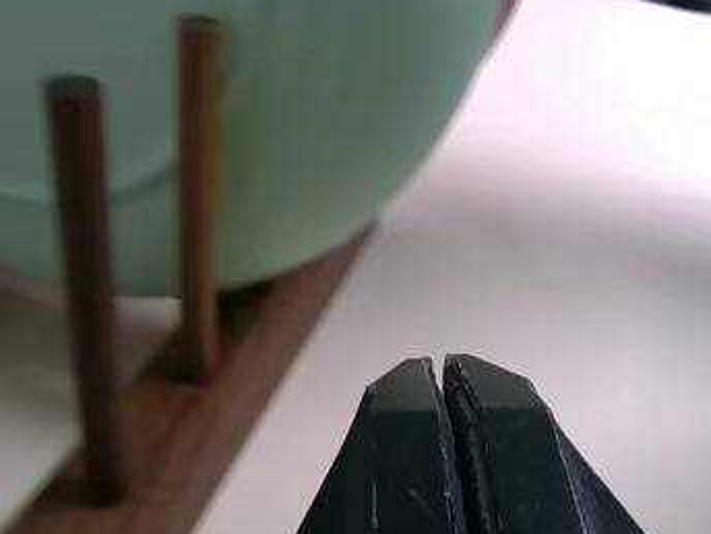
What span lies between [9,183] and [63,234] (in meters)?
0.07

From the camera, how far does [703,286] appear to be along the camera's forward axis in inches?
11.18

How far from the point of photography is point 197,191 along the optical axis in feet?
0.52

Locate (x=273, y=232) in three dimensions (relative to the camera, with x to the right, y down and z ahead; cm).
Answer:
(-1.8, -0.7, 17.9)

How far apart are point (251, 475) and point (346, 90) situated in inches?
3.54

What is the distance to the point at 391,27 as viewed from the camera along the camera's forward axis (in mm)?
150

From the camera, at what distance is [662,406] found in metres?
0.23

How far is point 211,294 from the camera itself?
17.5cm

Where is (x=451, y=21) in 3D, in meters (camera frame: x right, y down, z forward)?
(0.018, -0.046, 0.156)

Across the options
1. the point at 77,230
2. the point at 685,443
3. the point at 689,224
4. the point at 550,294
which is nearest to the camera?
the point at 77,230

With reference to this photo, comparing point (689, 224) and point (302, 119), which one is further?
point (689, 224)

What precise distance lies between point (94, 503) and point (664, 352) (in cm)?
17.3

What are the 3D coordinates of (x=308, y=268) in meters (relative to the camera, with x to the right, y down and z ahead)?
(-0.013, 0.001, 0.233)

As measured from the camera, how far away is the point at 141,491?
15.7cm

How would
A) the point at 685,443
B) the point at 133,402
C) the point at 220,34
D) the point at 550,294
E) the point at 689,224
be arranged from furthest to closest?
1. the point at 689,224
2. the point at 550,294
3. the point at 685,443
4. the point at 133,402
5. the point at 220,34

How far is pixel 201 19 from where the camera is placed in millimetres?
147

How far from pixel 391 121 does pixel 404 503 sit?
108 millimetres

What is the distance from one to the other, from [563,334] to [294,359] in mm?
84

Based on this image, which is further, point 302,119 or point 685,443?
point 685,443

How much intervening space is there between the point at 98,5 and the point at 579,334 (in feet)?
0.54

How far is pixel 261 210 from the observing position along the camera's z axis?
172 mm

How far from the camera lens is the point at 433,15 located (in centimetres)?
15.2
